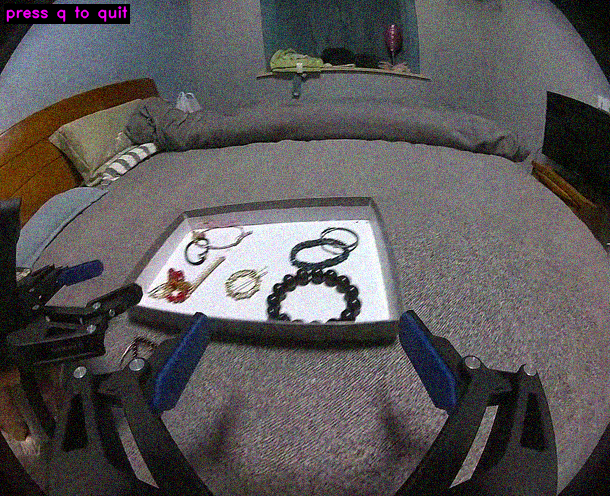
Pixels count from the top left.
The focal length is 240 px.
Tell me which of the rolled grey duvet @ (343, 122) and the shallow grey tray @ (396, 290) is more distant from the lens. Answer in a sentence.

My answer is the rolled grey duvet.

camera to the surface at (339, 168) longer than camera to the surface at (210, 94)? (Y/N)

N.

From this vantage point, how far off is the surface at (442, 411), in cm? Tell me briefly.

Depth: 11.5 centimeters.

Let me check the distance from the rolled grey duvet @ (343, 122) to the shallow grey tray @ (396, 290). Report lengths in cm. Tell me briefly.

Around 65.3 centimeters, point to point.

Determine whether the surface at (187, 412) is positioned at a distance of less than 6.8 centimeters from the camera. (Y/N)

N.

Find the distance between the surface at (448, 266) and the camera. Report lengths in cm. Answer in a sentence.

The surface at (448, 266) sits about 23.0 centimeters away.

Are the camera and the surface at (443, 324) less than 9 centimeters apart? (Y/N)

N.

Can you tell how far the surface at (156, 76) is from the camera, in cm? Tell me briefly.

About 119.3 centimeters.

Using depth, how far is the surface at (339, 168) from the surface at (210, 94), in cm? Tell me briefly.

Estimated: 217.6 centimeters.

